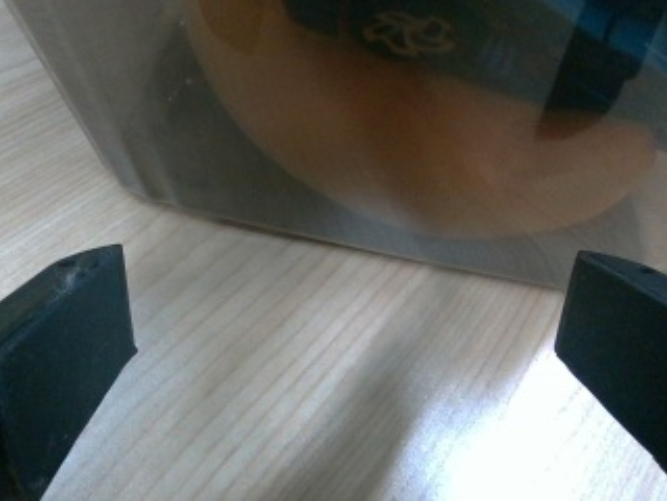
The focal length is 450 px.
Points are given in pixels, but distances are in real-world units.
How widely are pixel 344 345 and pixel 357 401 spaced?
1.7 centimetres

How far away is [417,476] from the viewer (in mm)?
123

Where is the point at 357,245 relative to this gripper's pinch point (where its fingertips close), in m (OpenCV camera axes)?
(0.006, -0.009, 0.032)

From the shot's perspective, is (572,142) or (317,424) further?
(317,424)

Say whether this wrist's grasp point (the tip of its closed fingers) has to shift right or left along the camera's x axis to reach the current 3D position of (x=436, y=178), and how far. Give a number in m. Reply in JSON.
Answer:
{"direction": "right", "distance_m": 0.023}

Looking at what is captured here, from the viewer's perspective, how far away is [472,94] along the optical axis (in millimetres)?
87

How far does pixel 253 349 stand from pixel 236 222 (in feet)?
0.14

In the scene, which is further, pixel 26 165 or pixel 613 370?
pixel 26 165

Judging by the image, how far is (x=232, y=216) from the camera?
5.58 inches

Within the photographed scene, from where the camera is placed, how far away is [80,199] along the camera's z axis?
0.14 meters

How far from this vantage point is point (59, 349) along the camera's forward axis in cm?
6.6

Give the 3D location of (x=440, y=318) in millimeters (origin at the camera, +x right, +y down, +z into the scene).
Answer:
(34, 22, 146)

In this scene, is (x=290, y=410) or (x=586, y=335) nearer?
(x=586, y=335)

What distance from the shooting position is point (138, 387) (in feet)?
0.39

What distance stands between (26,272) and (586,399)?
17.4cm

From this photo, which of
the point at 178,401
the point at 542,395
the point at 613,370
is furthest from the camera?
the point at 542,395

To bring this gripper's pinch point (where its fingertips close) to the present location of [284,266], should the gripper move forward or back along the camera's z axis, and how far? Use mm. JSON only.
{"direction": "forward", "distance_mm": 31}

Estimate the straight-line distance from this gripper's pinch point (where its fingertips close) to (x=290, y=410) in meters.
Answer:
0.04

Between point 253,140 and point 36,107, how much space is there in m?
0.12

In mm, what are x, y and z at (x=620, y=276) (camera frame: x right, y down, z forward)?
(49, 5, 82)

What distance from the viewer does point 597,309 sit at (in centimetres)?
8.6

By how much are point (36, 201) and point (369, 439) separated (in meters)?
0.13

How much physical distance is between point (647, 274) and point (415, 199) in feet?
0.17

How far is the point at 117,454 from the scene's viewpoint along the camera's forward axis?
0.367 ft

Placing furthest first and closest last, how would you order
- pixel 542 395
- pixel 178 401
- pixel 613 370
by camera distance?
pixel 542 395 > pixel 178 401 > pixel 613 370

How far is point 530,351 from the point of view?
14.7 centimetres

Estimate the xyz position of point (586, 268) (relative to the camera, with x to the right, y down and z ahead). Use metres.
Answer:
(0.047, 0.003, 0.088)
